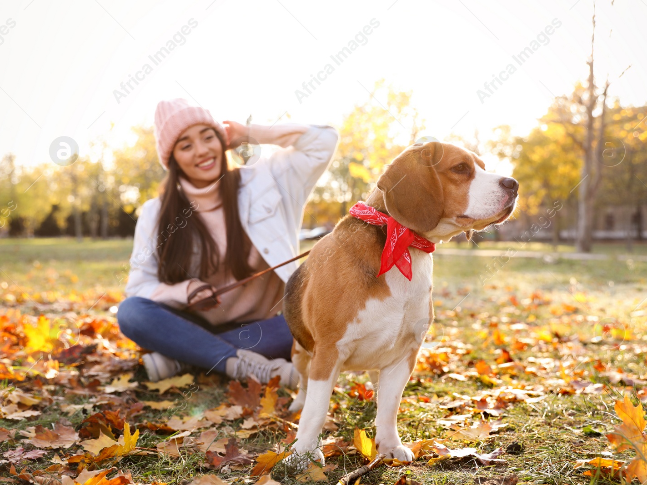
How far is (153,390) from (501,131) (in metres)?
29.7

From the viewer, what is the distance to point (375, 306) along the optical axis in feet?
7.48

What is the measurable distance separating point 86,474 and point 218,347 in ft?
5.15

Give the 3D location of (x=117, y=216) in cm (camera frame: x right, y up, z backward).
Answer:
(-1670, 215, -4095)

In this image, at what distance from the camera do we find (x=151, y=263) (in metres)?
4.08

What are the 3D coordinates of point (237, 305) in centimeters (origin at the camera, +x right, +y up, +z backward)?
(-70, -51, -405)

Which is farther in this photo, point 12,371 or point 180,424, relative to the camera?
point 12,371

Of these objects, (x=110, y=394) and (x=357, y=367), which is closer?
(x=357, y=367)

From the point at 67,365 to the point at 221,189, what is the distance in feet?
5.91

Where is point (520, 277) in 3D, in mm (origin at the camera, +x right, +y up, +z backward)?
(4821, -865, -12018)

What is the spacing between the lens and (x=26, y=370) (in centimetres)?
360

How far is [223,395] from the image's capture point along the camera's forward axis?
3423 mm

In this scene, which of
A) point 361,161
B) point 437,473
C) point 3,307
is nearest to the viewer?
point 437,473

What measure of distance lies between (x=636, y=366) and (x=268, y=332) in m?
2.89

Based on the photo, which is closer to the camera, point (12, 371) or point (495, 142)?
point (12, 371)

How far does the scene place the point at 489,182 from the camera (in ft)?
8.03

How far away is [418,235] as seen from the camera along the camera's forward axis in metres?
2.40

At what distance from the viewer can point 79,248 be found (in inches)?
960

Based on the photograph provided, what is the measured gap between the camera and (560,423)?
8.76 ft

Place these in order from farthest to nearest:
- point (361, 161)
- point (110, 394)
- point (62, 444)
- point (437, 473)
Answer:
1. point (361, 161)
2. point (110, 394)
3. point (62, 444)
4. point (437, 473)

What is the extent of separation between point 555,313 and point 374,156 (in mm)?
6398

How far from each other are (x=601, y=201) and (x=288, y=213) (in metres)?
37.3

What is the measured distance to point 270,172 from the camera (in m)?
4.22
